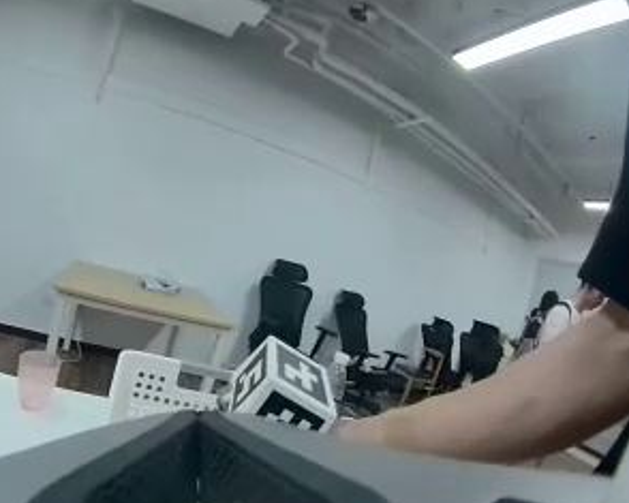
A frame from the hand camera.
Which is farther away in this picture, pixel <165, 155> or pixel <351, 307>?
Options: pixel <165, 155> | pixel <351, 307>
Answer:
pixel <351, 307>
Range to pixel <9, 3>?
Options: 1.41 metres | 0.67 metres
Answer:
1.41 metres
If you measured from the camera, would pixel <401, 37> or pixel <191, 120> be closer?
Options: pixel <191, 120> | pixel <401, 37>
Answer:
pixel <191, 120>
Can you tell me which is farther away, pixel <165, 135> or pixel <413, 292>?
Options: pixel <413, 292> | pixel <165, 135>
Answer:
pixel <413, 292>
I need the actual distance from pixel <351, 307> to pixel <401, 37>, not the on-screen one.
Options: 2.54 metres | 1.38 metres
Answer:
2.54 metres
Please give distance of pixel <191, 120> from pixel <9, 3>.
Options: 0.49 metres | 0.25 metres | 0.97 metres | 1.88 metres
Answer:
1.88 metres
